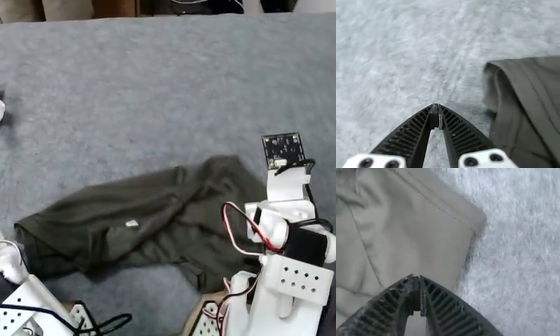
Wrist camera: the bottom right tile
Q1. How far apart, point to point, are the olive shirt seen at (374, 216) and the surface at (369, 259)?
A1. 3.3 cm.

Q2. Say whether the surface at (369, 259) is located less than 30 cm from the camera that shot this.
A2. Yes.

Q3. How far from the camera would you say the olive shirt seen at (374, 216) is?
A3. 19.4 cm.

